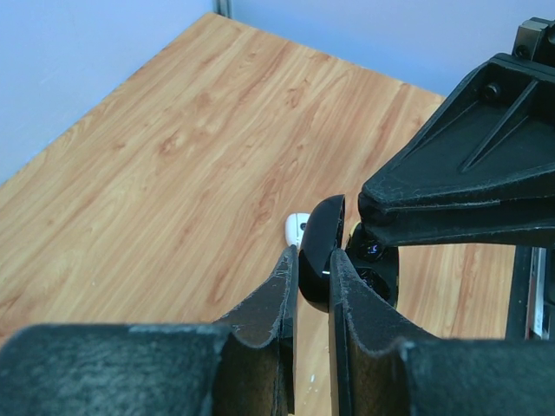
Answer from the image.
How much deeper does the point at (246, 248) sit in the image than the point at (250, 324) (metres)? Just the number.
0.438
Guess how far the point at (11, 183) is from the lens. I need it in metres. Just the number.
0.562
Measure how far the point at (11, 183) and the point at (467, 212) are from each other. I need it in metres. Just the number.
0.613
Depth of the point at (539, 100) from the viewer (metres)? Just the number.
0.134
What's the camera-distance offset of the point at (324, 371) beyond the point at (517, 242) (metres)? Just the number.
0.289
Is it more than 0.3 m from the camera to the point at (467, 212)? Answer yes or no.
no
